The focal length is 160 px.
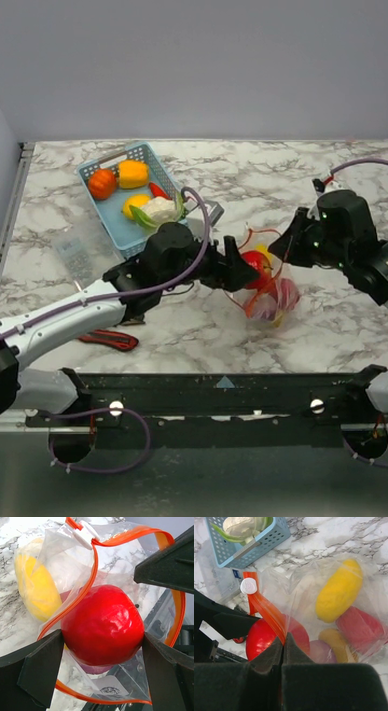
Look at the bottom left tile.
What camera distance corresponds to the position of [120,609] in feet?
0.410

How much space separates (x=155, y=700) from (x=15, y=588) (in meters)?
0.303

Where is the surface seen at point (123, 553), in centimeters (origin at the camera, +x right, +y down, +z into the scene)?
(8.8, -19.9, 52.0)

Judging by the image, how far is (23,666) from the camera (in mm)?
81

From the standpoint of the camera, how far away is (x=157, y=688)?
9.5 centimetres

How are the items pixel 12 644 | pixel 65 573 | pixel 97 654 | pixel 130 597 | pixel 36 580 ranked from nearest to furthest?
pixel 97 654 < pixel 36 580 < pixel 12 644 < pixel 65 573 < pixel 130 597

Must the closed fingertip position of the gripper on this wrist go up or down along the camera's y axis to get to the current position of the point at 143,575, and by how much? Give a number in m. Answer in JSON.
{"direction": "up", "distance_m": 0.054}

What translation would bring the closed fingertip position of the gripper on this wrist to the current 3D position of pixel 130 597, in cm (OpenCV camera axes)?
(10.0, -7.3, 34.2)

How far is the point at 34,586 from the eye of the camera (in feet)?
0.768

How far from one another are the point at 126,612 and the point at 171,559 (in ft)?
0.183

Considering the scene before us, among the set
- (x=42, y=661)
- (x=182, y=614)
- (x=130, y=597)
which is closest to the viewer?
(x=42, y=661)

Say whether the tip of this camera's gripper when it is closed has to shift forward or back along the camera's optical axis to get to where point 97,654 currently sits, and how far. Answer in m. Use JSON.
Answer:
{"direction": "back", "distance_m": 0.024}

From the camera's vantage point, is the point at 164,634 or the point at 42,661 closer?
the point at 42,661

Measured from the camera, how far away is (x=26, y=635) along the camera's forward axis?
301mm

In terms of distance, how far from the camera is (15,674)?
75 mm

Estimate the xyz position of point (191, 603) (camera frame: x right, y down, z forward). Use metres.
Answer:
(0.403, -0.044, 0.642)

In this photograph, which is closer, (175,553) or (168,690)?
(168,690)

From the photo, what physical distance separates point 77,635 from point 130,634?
42 millimetres

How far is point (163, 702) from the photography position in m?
0.085

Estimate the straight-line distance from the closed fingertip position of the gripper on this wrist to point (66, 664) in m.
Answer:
0.210

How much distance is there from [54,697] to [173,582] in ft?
0.955

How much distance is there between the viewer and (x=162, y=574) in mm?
129

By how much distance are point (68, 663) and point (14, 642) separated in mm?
111

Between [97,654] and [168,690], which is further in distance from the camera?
[97,654]

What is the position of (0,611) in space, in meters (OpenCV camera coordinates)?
(-0.167, -0.004, 0.287)

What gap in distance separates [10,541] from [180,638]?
0.430 m

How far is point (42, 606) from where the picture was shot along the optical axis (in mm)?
230
